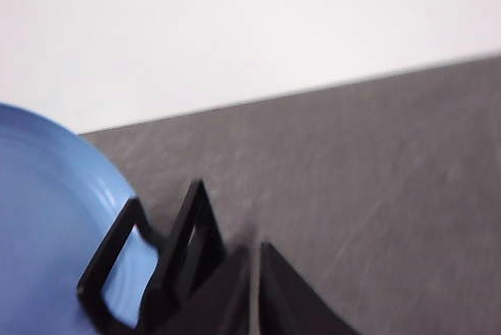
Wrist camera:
Operator: Lateral shift needed to align the end effector with the blue plate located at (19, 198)? No need to be exact.
Robot: Left 0.17 m
Operator: What depth would a depth sensor at the camera report for the blue plate? No need to be exact.
Robot: 0.33 m
